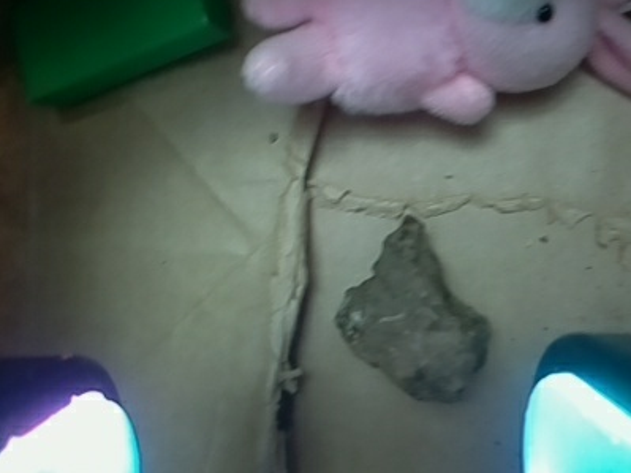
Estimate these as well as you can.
Seen from the camera, the spot at pixel (x=625, y=245) lies at a depth of 13 cm.
The spot at pixel (x=581, y=102) lies at roughly 13 cm from the camera.
In camera coordinates, the spot at pixel (x=446, y=185) has a depth of 14 cm.
The segment joining the spot at pixel (x=440, y=467) and the spot at pixel (x=581, y=102) has a length of 10 cm.
